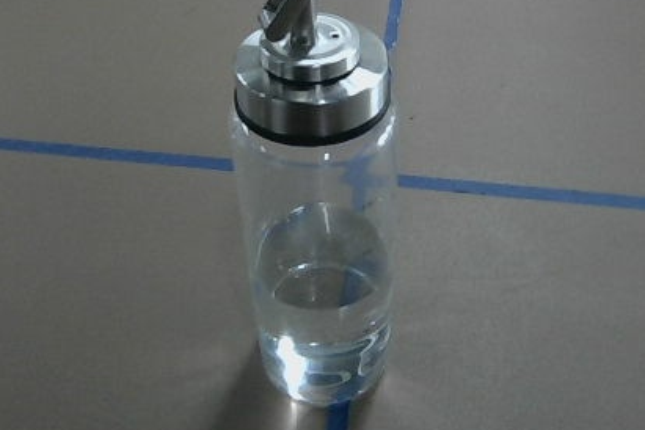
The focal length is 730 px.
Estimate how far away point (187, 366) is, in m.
0.33
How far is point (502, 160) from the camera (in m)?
0.44
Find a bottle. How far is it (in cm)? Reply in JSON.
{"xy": [314, 113], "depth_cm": 22.2}
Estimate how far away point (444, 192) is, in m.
0.42
